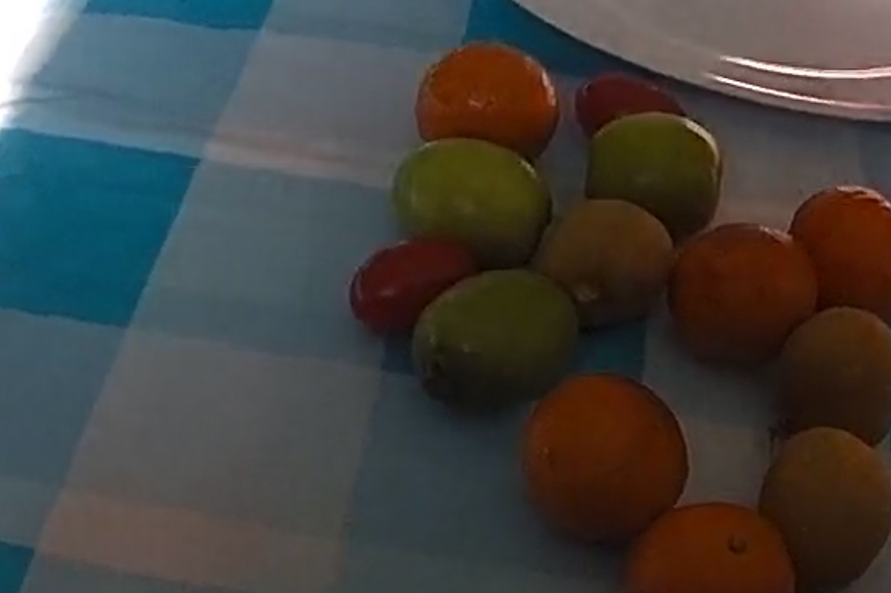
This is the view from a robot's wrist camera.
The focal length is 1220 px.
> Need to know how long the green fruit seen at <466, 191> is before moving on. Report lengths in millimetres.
35mm
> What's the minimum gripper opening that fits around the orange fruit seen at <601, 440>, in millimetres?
31mm
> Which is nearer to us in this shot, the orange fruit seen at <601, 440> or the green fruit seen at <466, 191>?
the orange fruit
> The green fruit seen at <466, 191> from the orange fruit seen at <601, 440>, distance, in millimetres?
72mm
